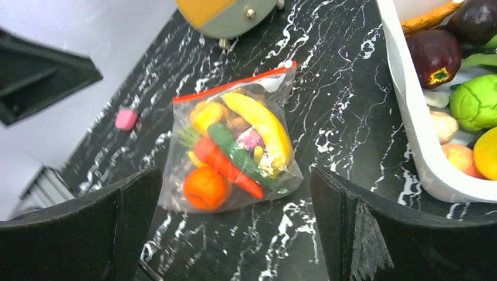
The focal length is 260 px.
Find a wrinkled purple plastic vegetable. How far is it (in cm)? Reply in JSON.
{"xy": [249, 139], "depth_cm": 37.2}
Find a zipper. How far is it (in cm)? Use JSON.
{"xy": [189, 98], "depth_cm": 50.6}
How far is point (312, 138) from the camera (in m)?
0.422
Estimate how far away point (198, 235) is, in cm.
42.7
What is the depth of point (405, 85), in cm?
25.4
